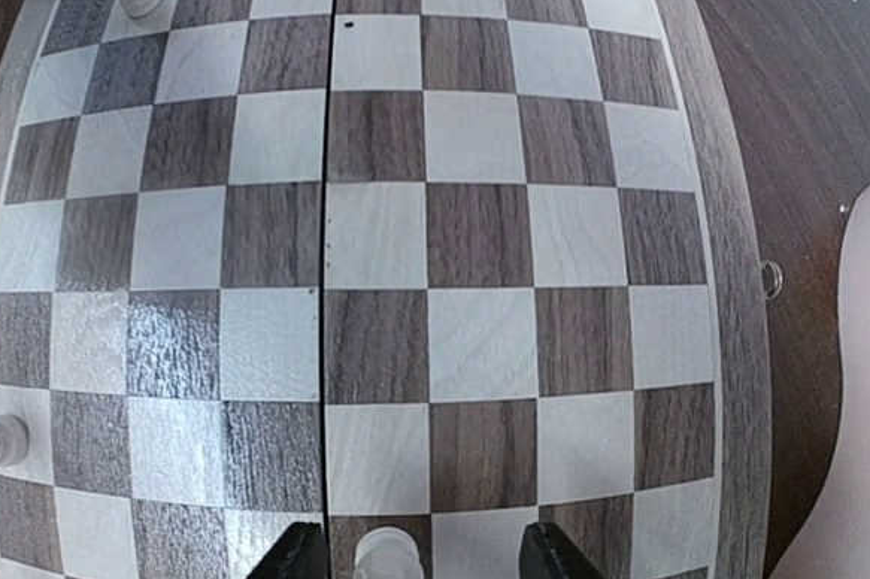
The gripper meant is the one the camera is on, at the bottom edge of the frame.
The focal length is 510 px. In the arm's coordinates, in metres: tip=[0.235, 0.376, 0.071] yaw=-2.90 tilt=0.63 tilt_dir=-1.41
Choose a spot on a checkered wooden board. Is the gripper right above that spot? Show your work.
Checkered wooden board: at (358, 242)
Where the gripper would land: (415, 511)
Offset right in the image: about -0.014 m
Offset up in the image: about 0.073 m
Image right, in the arm's axes = (cos(yaw), sin(yaw)) = (cos(-2.90), sin(-2.90)) = (-0.971, -0.239)
Image up, in the arm's axes = (-sin(yaw), cos(yaw)) = (0.239, -0.971)
Move = offset right * image right + offset up * image up = -0.014 * (-0.971, -0.239) + 0.073 * (0.239, -0.971) = (0.031, -0.068) m
New position = tip + move = (0.235, 0.376) + (0.031, -0.068) = (0.266, 0.308) m
Length of the move = sqrt(0.031^2 + (-0.068)^2) = 0.075 m
Lined up (within 0.02 m)? 0.075 >= 0.02, so no
